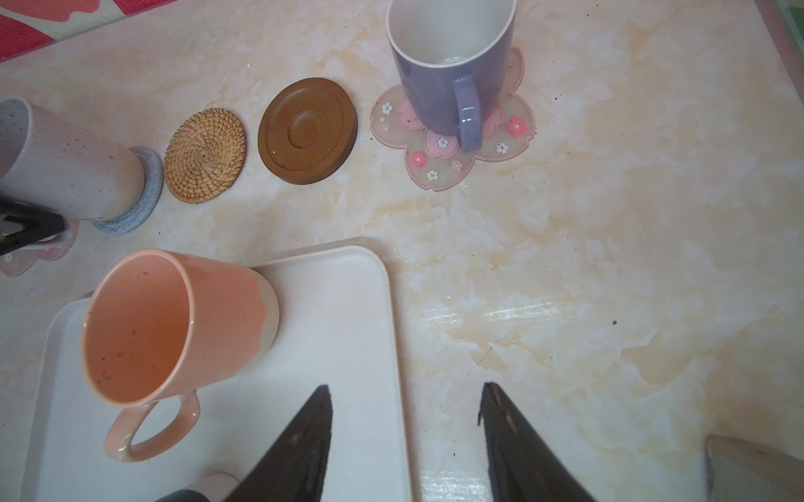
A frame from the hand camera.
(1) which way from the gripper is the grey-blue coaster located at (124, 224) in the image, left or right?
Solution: Left
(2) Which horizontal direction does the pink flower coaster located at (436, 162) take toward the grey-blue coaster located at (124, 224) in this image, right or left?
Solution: Left
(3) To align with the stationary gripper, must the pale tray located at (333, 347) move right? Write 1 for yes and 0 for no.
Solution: 1
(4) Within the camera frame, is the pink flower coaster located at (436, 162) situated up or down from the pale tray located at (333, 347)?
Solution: Up
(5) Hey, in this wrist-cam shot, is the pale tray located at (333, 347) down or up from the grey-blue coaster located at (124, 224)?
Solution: Down
